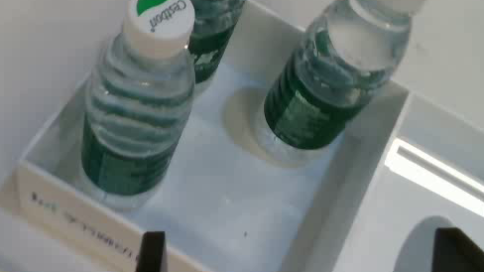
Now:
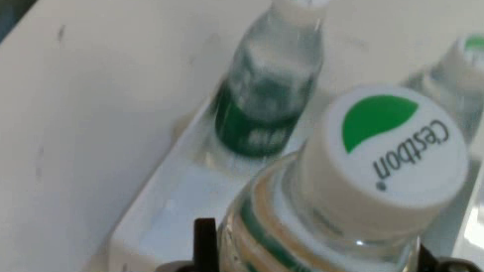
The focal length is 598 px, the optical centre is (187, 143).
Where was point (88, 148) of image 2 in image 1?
[7, 63]
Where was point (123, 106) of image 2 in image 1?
[48, 20]
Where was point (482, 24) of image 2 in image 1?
out of view
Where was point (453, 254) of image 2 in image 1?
[373, 181]
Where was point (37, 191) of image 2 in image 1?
out of view
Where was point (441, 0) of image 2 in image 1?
out of view
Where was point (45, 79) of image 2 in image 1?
out of view
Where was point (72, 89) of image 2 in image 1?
out of view
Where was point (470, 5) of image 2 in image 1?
out of view
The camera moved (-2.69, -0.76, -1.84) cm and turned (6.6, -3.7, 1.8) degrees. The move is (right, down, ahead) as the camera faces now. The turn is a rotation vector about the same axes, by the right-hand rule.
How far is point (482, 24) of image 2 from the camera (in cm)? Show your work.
Same point in image 1: out of view, so can't triangulate
Depth: about 62.8 cm
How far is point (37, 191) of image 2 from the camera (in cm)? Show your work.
Same point in image 1: out of view, so can't triangulate
Depth: about 46.5 cm
